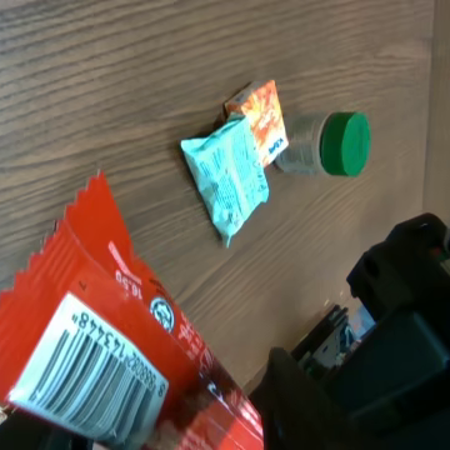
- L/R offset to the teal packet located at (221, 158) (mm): right by 41
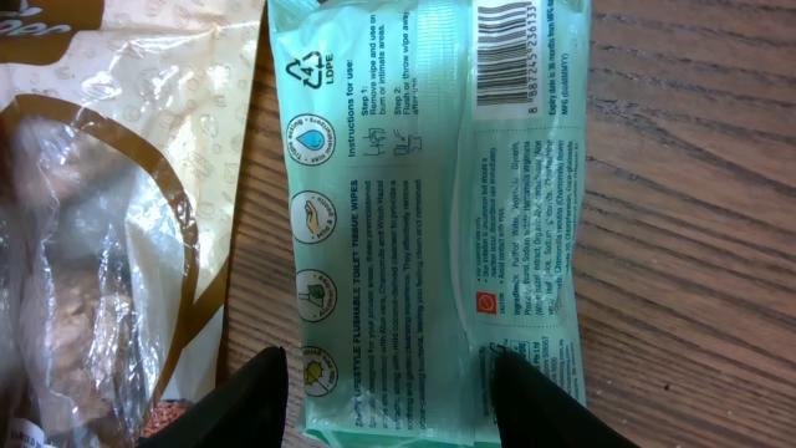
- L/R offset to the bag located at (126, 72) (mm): left by 71
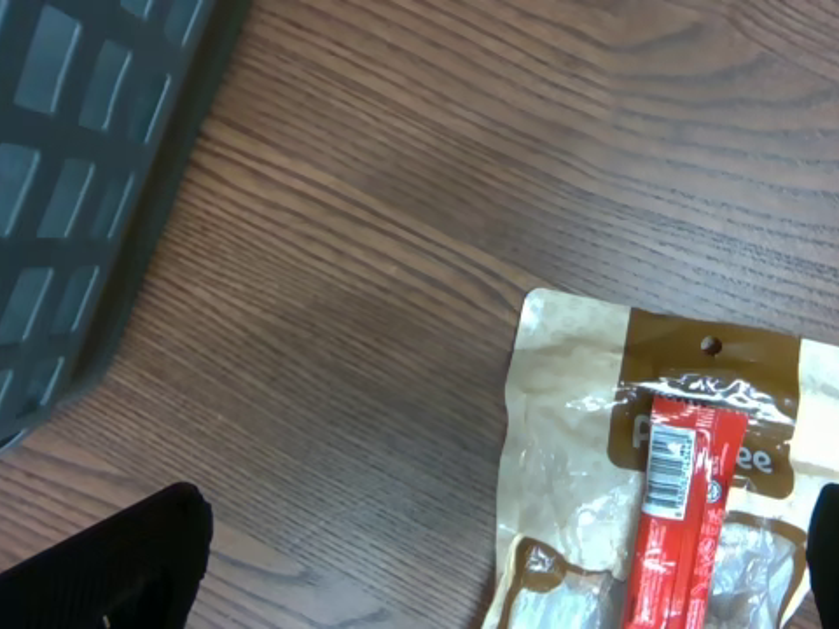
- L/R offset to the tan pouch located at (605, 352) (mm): right by 44
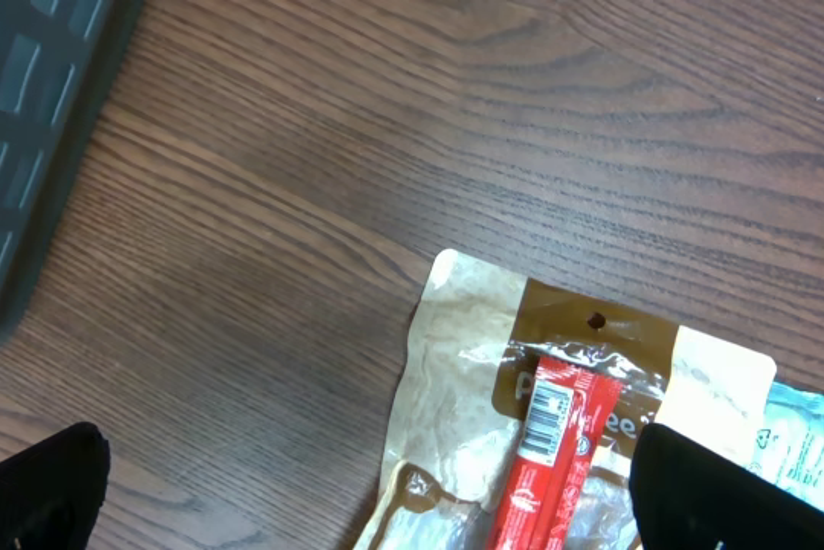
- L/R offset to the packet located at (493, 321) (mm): right by 62
